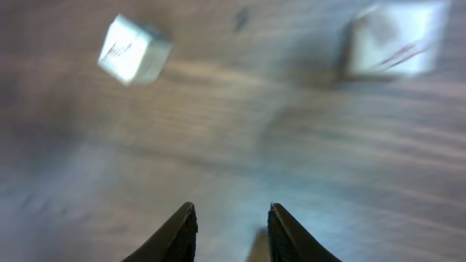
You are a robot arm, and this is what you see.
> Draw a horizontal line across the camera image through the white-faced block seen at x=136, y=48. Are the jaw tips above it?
No.
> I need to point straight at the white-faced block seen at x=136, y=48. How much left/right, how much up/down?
Left by 6.0 cm and up by 5.6 cm.
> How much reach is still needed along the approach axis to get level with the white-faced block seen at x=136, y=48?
8.5 cm.
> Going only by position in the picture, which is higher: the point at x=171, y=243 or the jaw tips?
The jaw tips.
